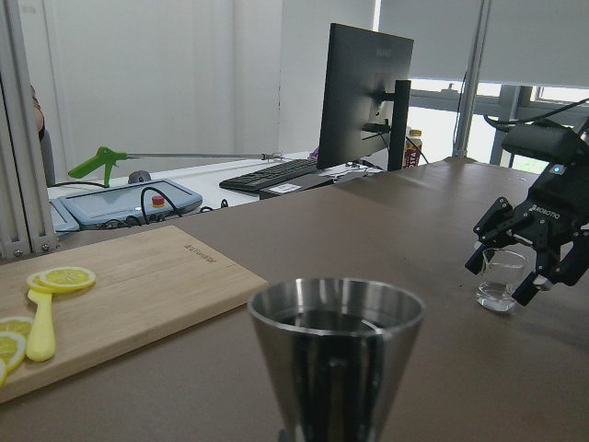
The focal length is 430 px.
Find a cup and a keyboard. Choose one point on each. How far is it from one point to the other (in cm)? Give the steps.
Cup: pixel (336, 338), depth: about 10.0 cm
Keyboard: pixel (277, 174), depth: about 137.5 cm
Offset in the image plane: about 19.6 cm
Depth offset = 137.5 - 10.0 = 127.5 cm
Straight-line distance = sqrt(offset in the image plane^2 + depth offset^2) = sqrt(19.6^2 + 127.5^2) = 129.0 cm
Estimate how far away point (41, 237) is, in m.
0.585
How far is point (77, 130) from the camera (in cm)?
239.5
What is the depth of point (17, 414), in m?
0.332
